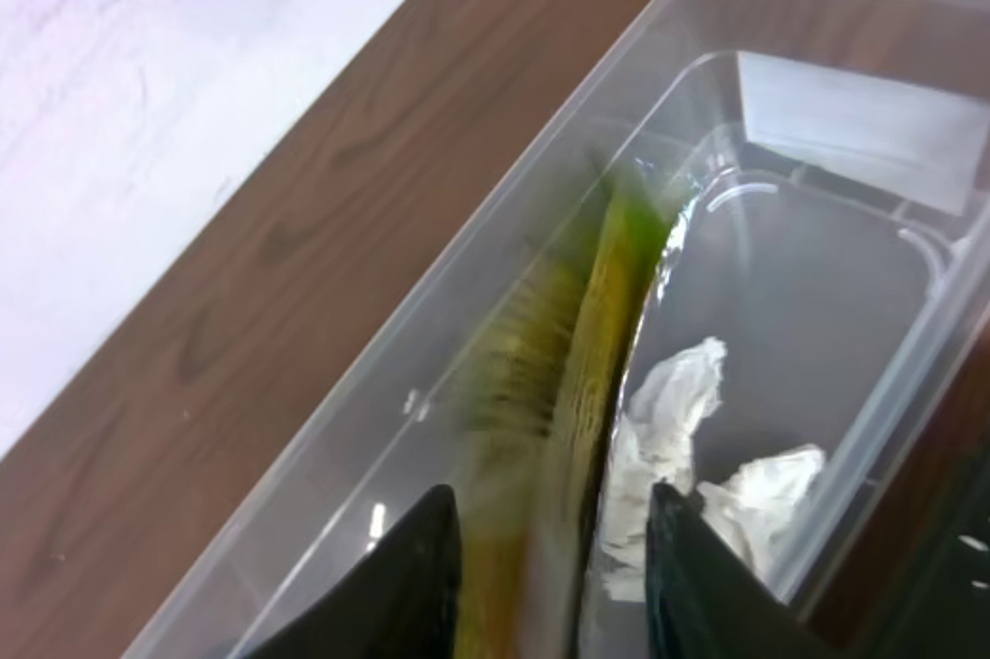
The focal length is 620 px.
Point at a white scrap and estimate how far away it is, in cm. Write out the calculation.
Location: (675, 401)
Edges: (609, 591), (690, 348)
Size in the image = √((690 - 609)² + (591 - 348)²) = 256 px
Real size ≈ 9.9 cm
Distance from the camera = focal length × real size / size in the image = 620 × 9.9 / 256 = 24.0 cm
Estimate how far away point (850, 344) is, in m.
0.23
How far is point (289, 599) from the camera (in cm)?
22.1
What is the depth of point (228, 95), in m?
0.42
